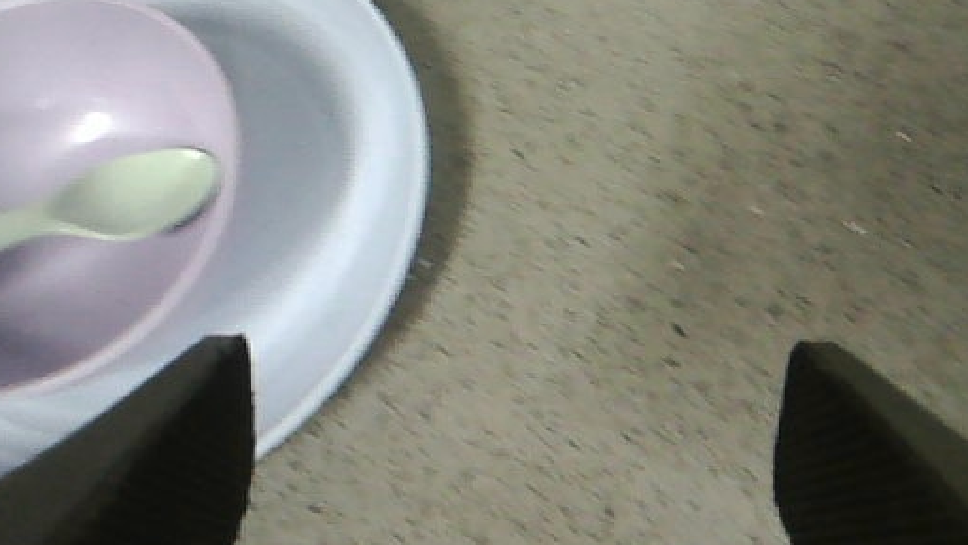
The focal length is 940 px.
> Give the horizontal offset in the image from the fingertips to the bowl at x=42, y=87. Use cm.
left: 17.2
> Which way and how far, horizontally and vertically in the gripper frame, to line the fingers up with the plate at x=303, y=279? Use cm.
left: 7.7, down: 8.3
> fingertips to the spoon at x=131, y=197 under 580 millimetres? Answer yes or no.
yes
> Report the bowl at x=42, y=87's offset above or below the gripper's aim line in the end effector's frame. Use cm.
down: 2.5
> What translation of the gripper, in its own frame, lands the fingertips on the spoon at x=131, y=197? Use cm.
left: 13.5, down: 5.5, forward: 19.8
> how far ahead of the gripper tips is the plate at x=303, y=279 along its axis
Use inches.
7.5
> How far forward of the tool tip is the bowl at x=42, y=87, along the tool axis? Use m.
0.227
